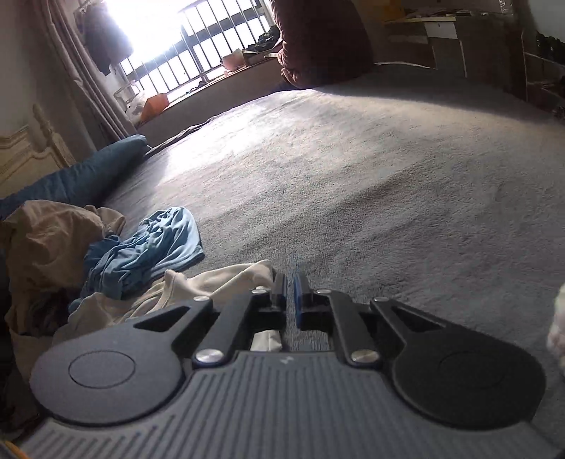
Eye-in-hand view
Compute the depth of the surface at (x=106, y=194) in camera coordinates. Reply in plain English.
The surface at (x=106, y=194) is at a depth of 39.4 inches.
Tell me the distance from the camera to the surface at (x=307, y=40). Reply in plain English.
The distance between the lens and the surface at (x=307, y=40) is 32.9 inches.
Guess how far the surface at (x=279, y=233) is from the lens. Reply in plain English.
The surface at (x=279, y=233) appears at a camera distance of 14.0 inches.
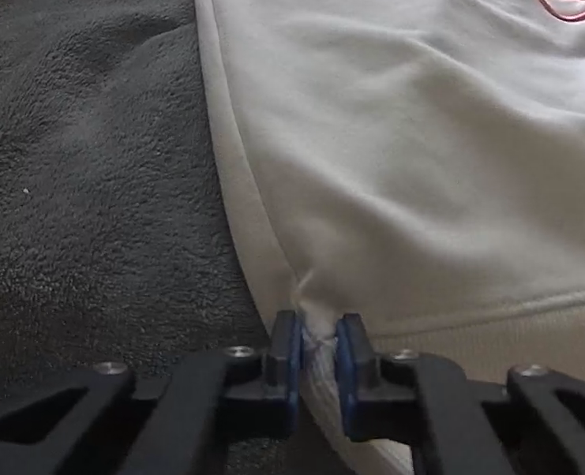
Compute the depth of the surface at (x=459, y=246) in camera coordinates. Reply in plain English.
The surface at (x=459, y=246) is at a depth of 6.9 inches.
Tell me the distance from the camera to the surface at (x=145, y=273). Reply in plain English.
The distance between the lens and the surface at (x=145, y=273) is 6.9 inches.
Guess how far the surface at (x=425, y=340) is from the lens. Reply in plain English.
The surface at (x=425, y=340) appears at a camera distance of 6.3 inches.
